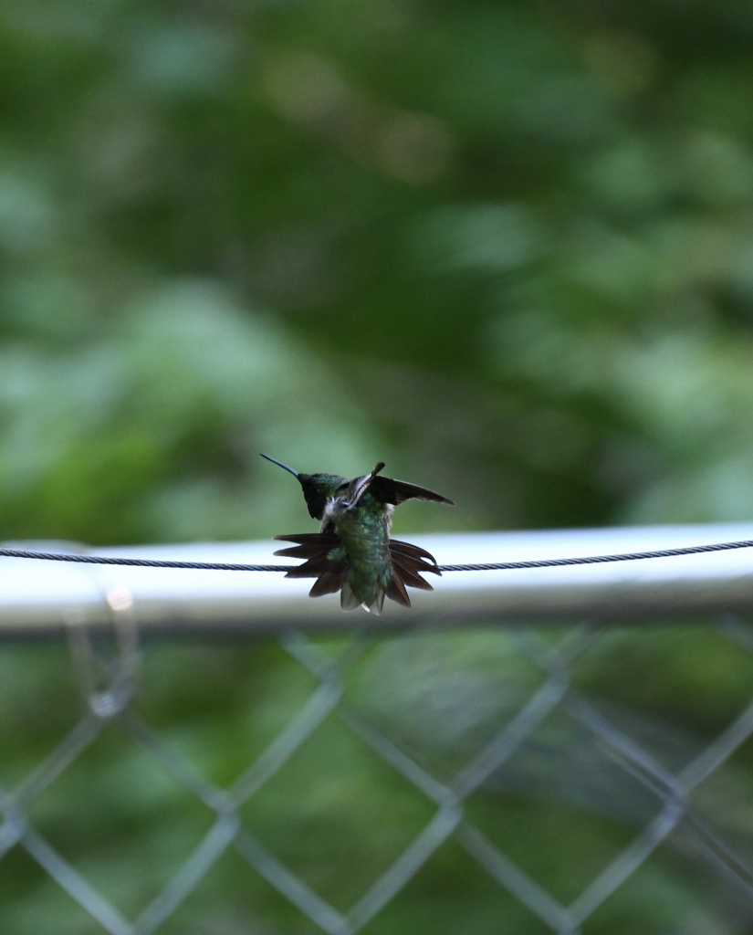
Jaw opening for the hummingbird at pixel 359,539? Tell me briefly.

2.3in, roughly.

